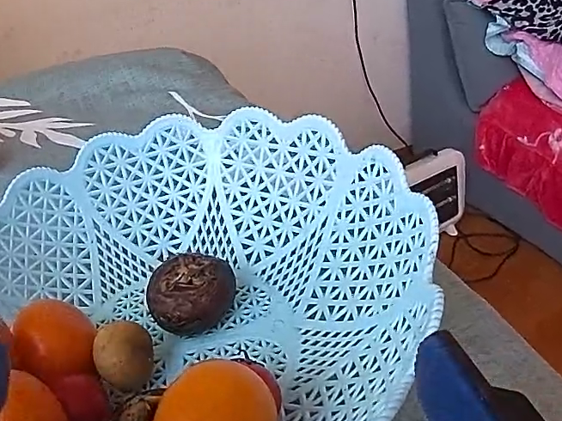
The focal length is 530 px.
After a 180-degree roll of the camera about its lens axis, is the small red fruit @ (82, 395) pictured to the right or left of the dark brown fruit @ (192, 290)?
right
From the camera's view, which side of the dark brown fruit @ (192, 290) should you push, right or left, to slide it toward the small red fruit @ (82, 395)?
right
